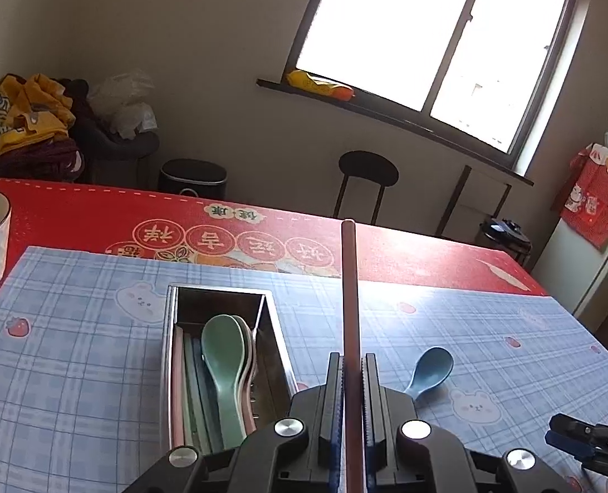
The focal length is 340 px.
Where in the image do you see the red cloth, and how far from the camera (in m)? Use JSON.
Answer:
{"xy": [74, 215], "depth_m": 0.408}

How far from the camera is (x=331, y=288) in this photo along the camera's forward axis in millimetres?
431

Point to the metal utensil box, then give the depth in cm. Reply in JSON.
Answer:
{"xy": [273, 338], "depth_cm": 27.4}

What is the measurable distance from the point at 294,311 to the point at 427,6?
1527 millimetres

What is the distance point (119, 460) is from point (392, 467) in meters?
0.199

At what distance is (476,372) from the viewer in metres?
0.348

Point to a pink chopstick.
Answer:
(349,293)

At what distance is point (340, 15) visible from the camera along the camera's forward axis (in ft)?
3.835

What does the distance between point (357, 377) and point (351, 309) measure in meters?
0.024

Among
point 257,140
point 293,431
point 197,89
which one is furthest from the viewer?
point 257,140

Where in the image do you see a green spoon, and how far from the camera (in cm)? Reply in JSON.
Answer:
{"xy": [223, 349], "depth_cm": 26.0}

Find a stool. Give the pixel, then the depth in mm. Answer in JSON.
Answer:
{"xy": [367, 173], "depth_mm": 1306}

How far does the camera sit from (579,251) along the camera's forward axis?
1.464 m

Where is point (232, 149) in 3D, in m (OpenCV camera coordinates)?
(-0.269, -0.357, 1.218)

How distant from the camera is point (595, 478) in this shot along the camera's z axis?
20.4cm

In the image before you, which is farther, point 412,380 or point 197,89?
point 197,89

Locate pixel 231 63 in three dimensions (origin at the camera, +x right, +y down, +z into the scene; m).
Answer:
(-0.270, -0.644, 1.071)

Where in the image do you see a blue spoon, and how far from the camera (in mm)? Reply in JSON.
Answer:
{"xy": [431, 368], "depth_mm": 318}

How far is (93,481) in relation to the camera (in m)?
0.149

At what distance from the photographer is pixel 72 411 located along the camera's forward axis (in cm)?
18.6

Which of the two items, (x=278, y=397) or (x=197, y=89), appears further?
(x=197, y=89)

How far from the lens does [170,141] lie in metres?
1.141

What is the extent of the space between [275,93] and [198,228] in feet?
2.831
